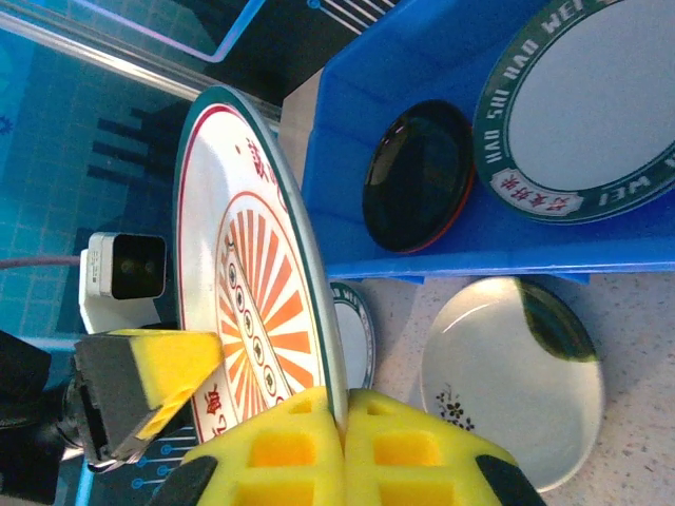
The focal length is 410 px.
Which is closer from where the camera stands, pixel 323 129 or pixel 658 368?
pixel 658 368

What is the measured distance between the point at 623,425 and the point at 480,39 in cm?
32.7

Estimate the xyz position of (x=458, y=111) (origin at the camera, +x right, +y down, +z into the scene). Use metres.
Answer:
(0.107, -0.131, 0.368)

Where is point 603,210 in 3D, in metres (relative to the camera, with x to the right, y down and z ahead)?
(0.160, -0.028, 0.247)

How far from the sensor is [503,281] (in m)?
0.314

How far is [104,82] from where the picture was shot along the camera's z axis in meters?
0.719

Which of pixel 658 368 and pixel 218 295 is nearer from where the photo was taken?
pixel 218 295

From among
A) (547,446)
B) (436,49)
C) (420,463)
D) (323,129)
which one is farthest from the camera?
(323,129)

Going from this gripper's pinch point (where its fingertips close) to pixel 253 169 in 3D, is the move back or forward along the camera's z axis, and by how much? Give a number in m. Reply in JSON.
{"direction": "forward", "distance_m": 0.038}

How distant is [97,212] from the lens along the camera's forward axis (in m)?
0.701

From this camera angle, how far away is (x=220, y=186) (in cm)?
16.5

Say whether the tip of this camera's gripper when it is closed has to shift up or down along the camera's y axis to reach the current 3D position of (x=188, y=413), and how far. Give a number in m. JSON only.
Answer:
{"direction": "down", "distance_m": 0.060}

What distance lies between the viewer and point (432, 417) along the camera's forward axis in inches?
2.93

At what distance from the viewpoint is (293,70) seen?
2.375 ft

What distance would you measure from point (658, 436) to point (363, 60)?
15.53 inches

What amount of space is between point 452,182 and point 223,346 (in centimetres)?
25.4

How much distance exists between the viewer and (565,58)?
0.996ft

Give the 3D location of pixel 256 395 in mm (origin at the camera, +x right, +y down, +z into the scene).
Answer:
(-32, 54, 161)

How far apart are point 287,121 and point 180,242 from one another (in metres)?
0.623

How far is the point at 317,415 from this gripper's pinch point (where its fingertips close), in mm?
19

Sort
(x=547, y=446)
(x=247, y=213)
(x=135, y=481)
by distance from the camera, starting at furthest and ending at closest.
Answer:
1. (x=135, y=481)
2. (x=547, y=446)
3. (x=247, y=213)

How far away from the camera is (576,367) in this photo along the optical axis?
27.2 cm

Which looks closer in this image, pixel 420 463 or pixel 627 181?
pixel 420 463

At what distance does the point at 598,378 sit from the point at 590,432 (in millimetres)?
35

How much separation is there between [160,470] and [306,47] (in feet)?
2.529

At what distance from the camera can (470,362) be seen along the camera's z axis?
343mm

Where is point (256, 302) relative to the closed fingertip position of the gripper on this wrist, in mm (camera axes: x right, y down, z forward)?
(-31, -18, 58)
